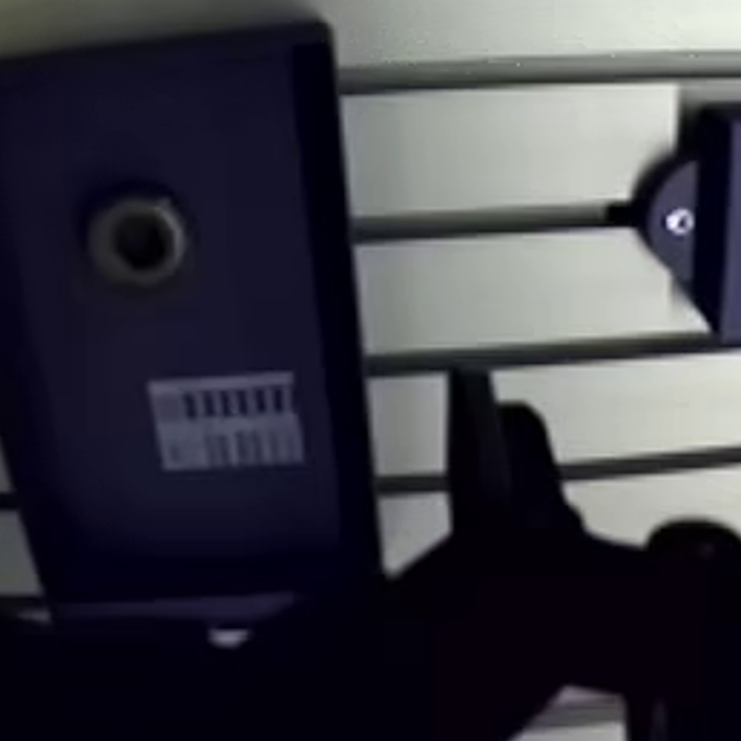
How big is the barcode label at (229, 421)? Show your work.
Actual size ≈ 5.0 cm
Opposite edges: (156, 427), (296, 417)
Size in pixels = √((296 - 156)² + (427 - 417)²) = 140 px
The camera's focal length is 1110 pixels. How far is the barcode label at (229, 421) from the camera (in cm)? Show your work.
Distance = focal length · actual size / size in pixels = 1110 · 5.0 / 140 = 39.6 cm
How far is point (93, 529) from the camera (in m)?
0.395
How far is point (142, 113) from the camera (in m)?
0.339
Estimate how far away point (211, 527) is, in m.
0.396
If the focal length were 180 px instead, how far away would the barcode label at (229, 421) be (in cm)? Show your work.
Distance = focal length · actual size / size in pixels = 180 · 5.0 / 140 = 6.4 cm
